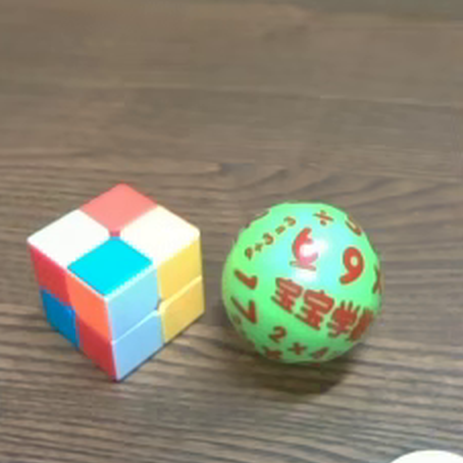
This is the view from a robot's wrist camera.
Prompt: How much is the width of the multicoloured cube in centimetres? Leave out the unit.
Response: 7.0

